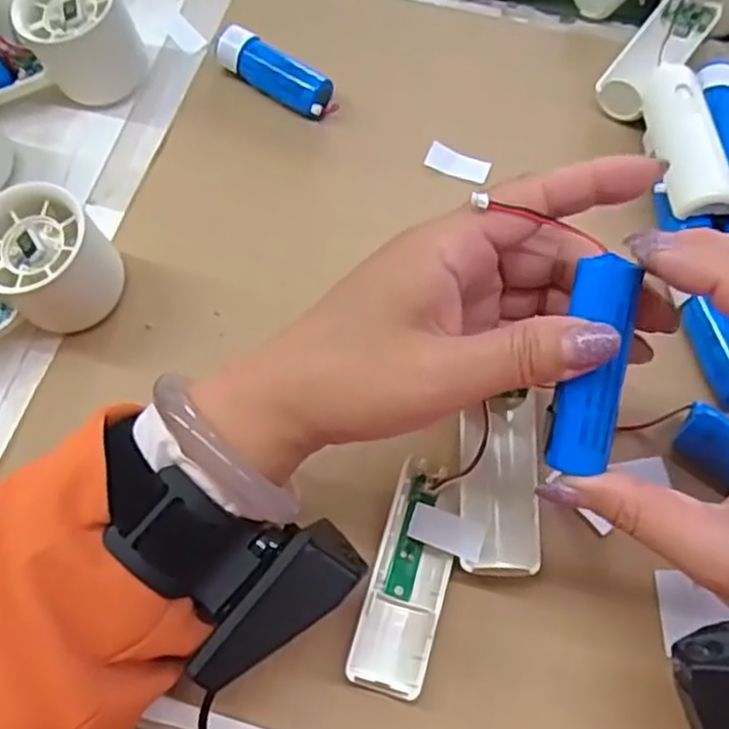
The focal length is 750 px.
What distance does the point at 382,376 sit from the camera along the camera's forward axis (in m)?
0.231

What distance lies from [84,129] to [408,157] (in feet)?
0.638

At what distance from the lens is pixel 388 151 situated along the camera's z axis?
1.373 ft

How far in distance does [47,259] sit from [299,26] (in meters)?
0.219

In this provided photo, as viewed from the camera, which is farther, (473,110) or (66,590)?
(473,110)

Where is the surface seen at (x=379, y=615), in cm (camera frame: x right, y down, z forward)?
(0.6, 10.4, 31.0)

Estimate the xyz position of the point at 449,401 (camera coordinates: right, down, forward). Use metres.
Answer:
(0.026, 0.012, 0.232)

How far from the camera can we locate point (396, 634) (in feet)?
1.013

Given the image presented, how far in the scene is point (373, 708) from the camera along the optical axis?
1.015 ft

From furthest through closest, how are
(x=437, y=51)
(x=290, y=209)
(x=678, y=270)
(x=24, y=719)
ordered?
(x=437, y=51) → (x=290, y=209) → (x=24, y=719) → (x=678, y=270)

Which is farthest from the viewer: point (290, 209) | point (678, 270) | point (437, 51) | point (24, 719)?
point (437, 51)

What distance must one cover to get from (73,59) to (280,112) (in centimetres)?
11.9

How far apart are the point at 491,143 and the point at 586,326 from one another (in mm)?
224

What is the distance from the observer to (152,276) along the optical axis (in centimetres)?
38.9

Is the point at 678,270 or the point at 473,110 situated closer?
the point at 678,270

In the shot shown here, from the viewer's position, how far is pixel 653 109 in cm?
40.1

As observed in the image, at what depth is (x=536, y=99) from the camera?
1.437ft

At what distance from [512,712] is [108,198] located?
1.086 ft

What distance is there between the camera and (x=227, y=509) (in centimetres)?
25.3

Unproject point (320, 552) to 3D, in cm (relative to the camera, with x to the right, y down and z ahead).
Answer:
(-1.6, 6.6, 26.3)

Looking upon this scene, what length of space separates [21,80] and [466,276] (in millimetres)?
313

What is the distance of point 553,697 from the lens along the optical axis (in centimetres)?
30.7

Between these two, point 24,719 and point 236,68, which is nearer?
point 24,719
